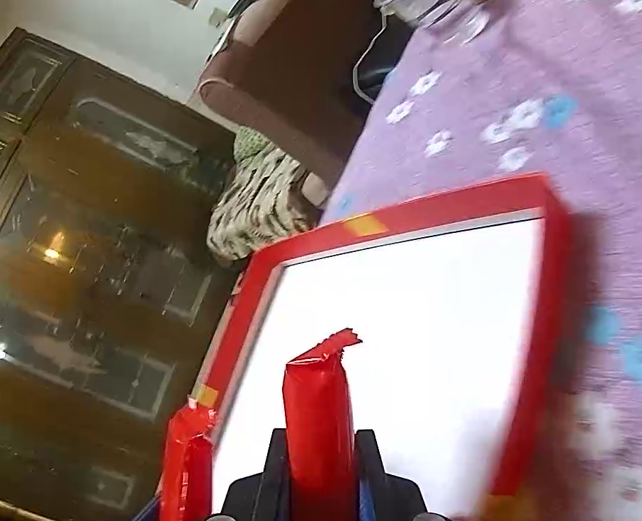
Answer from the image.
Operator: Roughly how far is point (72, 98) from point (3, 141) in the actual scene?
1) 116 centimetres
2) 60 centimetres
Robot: 2
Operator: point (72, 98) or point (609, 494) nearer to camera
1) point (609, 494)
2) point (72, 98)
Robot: 1
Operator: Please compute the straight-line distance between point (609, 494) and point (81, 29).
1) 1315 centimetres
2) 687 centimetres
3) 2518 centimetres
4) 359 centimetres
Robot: 4
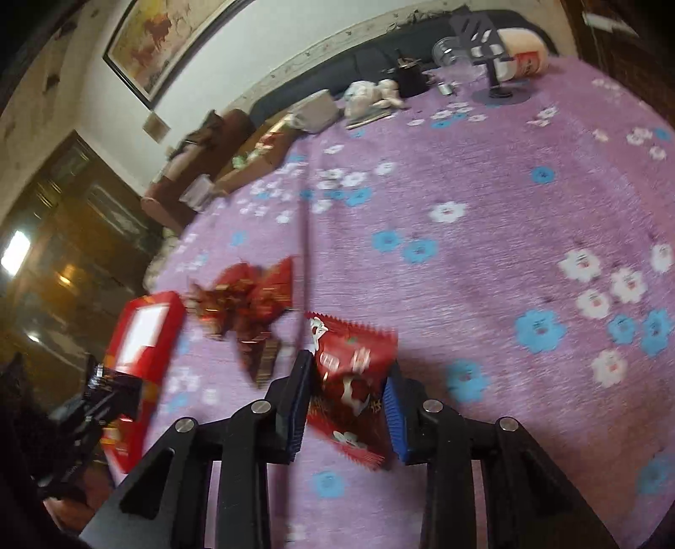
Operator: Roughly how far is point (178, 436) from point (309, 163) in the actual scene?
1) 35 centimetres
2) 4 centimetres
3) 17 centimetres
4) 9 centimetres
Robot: 1
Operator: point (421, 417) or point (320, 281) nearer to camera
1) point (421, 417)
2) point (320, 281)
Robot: 1
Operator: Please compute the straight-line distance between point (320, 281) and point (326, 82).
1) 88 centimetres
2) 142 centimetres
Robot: 2
